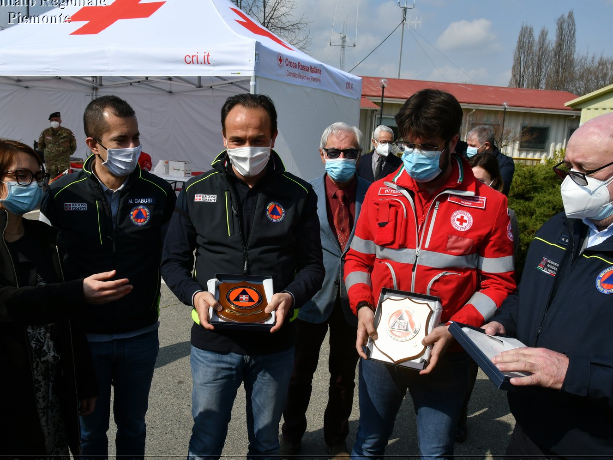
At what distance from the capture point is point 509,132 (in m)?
23.6

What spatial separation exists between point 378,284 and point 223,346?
77cm

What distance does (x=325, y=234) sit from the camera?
3057 mm

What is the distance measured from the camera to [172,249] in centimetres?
219

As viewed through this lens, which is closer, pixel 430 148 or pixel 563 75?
pixel 430 148

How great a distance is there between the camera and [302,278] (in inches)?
85.7

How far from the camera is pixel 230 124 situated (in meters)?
2.16

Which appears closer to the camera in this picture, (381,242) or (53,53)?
(381,242)

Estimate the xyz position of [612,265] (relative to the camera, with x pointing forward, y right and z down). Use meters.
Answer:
(1.61, 1.00, 0.12)

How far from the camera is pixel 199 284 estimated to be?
7.10ft

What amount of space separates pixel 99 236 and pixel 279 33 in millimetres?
21179

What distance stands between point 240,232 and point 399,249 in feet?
2.37

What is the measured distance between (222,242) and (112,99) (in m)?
1.00

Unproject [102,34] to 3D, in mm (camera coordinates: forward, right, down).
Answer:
(8266, -3631, -3474)

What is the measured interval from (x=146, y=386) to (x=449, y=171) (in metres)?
1.81

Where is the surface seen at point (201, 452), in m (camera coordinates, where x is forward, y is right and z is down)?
(2.13, -0.47, 1.00)

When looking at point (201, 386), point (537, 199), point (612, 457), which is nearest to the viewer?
point (612, 457)

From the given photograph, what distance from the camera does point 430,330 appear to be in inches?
77.4

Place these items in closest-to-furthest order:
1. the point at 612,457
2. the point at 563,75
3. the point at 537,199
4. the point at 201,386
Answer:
the point at 612,457, the point at 201,386, the point at 537,199, the point at 563,75

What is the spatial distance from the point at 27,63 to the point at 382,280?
8.58m

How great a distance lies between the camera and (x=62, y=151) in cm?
1120

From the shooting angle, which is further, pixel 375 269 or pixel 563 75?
pixel 563 75

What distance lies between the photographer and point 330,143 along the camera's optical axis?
3379 millimetres
